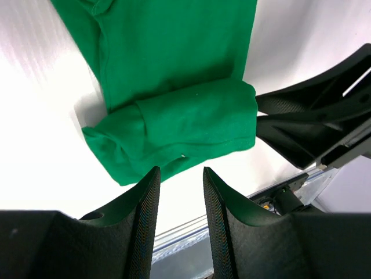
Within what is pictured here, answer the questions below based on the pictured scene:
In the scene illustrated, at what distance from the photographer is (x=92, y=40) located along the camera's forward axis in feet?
0.54

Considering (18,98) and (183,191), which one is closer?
(18,98)

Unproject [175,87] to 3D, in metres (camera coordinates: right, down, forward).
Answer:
(-0.010, -0.051, 0.222)

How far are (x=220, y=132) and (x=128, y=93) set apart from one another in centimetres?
9.3

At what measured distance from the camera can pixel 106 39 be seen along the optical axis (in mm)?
153

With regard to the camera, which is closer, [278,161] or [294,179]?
[278,161]

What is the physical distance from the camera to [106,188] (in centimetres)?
29.3

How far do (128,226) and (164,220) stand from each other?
15.25 inches

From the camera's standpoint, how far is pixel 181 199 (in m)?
0.40

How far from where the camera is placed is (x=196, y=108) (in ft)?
0.70

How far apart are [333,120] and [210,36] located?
122 millimetres

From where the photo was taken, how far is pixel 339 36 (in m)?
0.30

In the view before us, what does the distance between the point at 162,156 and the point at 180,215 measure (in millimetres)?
238

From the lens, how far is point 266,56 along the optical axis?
0.26m

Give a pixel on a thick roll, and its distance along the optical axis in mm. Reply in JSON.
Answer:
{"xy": [180, 134], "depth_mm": 224}

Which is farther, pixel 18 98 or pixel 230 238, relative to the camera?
pixel 18 98

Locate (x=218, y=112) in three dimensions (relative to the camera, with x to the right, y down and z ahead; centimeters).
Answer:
(3.0, -2.6, 21.4)

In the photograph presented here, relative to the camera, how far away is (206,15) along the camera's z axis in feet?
0.59
